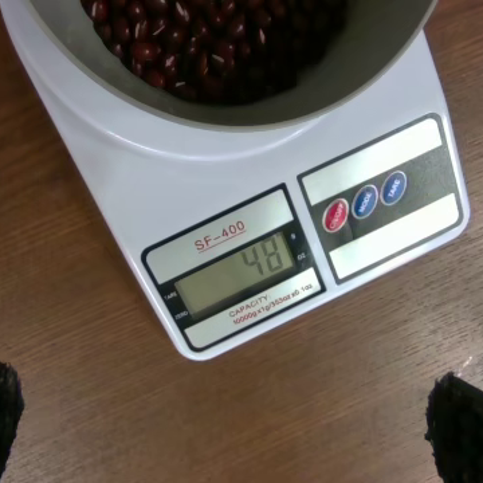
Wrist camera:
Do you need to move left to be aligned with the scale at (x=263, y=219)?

no

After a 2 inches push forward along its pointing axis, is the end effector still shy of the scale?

yes

